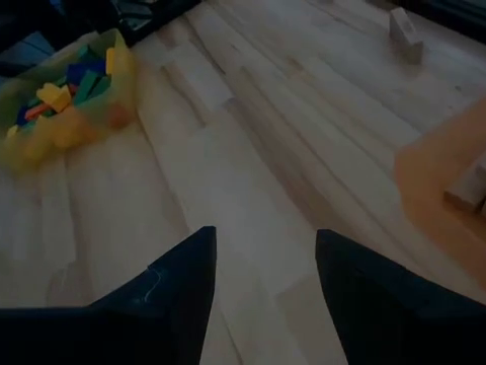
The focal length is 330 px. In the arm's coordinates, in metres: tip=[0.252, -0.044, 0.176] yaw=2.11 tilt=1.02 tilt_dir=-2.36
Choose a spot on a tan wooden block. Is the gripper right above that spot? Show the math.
Tan wooden block: pixel (403, 33)
Where the gripper would land: (341, 341)
Error right in the image ≈ 0.126 m
Error up in the image ≈ 0.312 m
Image right, in the arm's axes = (cos(yaw), sin(yaw)) = (cos(2.11), sin(2.11)) = (-0.513, 0.858)
Image up, in the arm's axes = (-sin(yaw), cos(yaw)) = (-0.858, -0.513)
Move = error right × image right + error up × image up = 0.126 × (-0.513, 0.858) + 0.312 × (-0.858, -0.513) = (-0.332, -0.052) m
New position = tip + move = (0.252, -0.044) + (-0.332, -0.052) = (-0.080, -0.096) m
Distance to move = √((-0.332)² + (-0.052)²) = 0.336 m
Lined up (within 0.02 m)? 0.336 ≥ 0.02, so no
